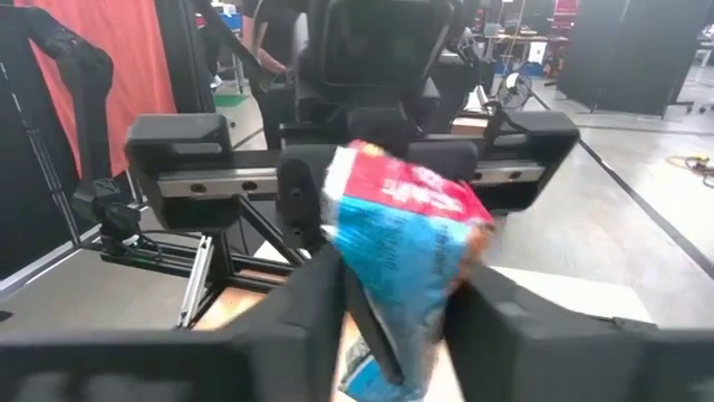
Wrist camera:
A string stretched from point [669, 18] to point [314, 143] would measure 19.9ft.
Judging by eye, point [285, 231] is 0.5ft from the camera.
Seen from the camera, point [669, 18] lies at a depth of 14.2ft.
From the viewpoint of this photo, point [581, 270] is 7.0ft away.
